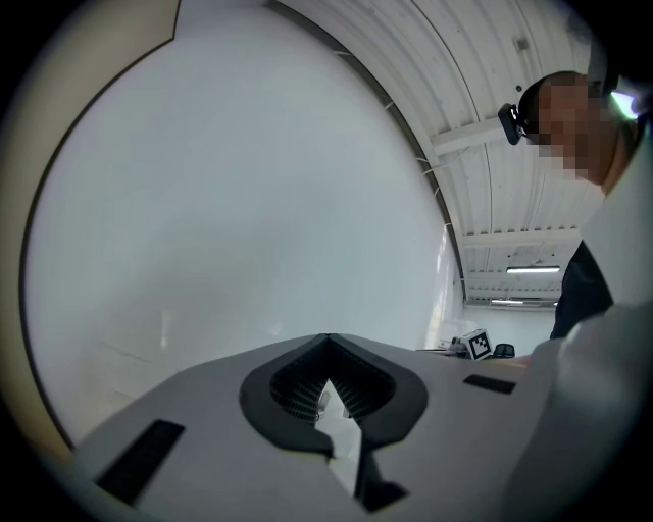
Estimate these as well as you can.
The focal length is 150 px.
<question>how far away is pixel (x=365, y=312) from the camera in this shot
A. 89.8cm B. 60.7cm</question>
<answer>B</answer>
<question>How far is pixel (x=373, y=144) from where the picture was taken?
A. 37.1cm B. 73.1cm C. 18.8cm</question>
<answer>B</answer>
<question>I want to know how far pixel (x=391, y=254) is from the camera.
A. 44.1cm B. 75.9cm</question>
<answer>B</answer>
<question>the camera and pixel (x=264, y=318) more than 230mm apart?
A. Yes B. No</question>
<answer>A</answer>
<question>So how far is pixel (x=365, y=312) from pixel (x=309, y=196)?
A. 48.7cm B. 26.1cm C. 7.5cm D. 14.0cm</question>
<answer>A</answer>
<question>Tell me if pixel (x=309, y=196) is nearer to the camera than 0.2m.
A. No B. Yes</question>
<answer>A</answer>
